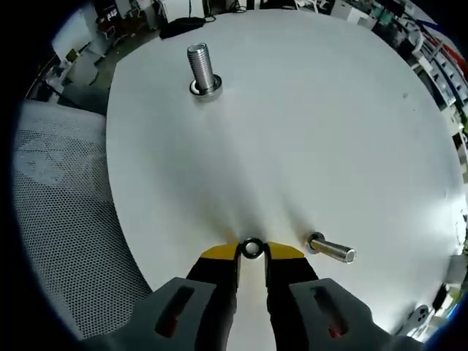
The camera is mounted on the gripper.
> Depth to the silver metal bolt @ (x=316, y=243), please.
roughly 10.7 cm
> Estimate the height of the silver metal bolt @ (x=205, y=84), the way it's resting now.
roughly 6.7 cm
